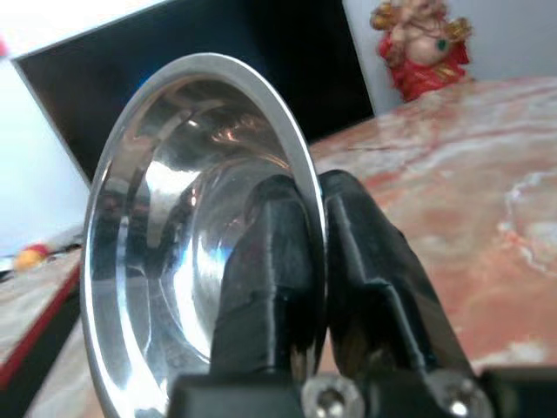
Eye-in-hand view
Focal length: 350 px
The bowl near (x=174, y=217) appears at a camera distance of 16.7 cm.
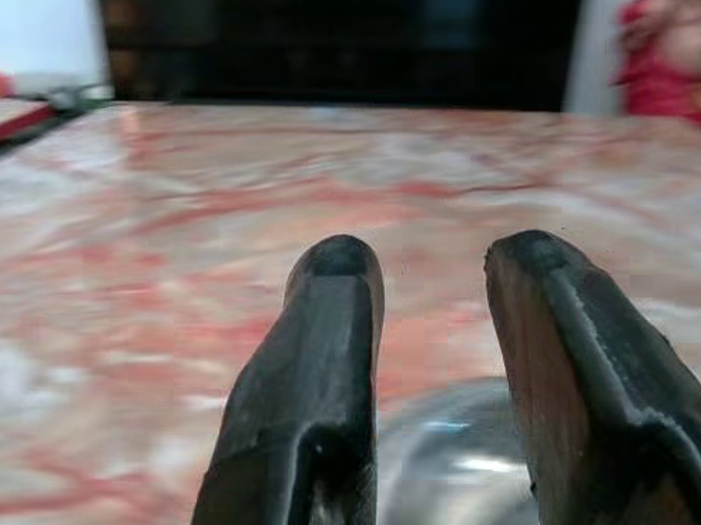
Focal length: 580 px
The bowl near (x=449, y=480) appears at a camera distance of 19.8 cm.
